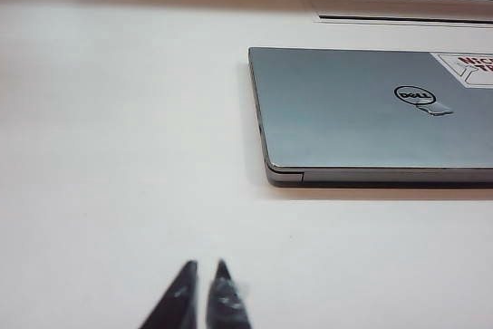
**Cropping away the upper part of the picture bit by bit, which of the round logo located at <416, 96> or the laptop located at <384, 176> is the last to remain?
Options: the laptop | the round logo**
the laptop

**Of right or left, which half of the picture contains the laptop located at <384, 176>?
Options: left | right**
right

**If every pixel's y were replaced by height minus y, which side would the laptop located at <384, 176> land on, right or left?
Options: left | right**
right

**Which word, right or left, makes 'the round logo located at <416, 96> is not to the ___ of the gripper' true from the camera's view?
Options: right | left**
left

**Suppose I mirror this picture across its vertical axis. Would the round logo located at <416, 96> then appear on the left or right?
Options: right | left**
left

